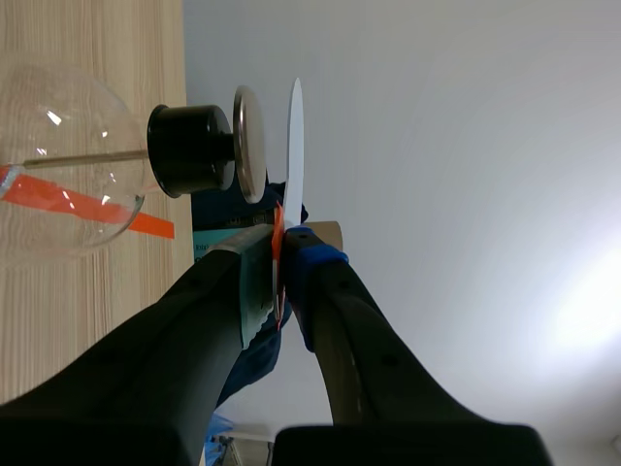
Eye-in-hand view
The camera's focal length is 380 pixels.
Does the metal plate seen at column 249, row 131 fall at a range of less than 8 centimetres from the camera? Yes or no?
no
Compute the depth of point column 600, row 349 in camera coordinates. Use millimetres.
Roughly 1551 millimetres from the viewpoint.
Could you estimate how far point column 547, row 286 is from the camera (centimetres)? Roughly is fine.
I'd estimate 131 centimetres.
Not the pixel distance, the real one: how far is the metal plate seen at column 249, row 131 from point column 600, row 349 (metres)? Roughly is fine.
~1.92 metres
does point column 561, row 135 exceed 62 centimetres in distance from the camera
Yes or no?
yes
